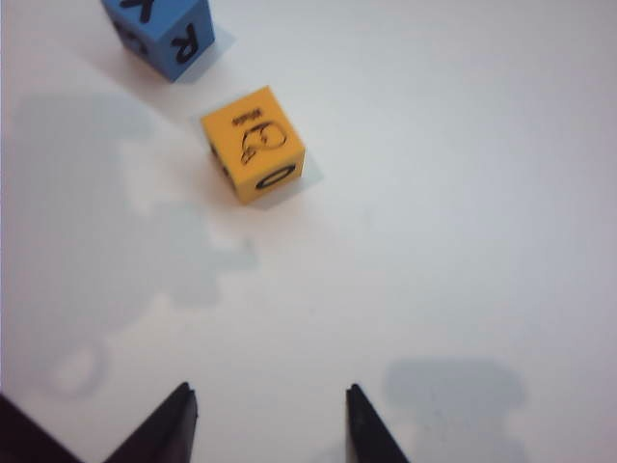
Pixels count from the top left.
Operator: Jaw opening for the yellow block at x=253, y=145 (cm)? Leave out the unit.
Robot: 5.2
Operator: What's the as-the-crow-flies distance from the blue block at x=165, y=33 to the yellow block at x=253, y=145 (cm)? Leave out the unit.
Robot: 9.7
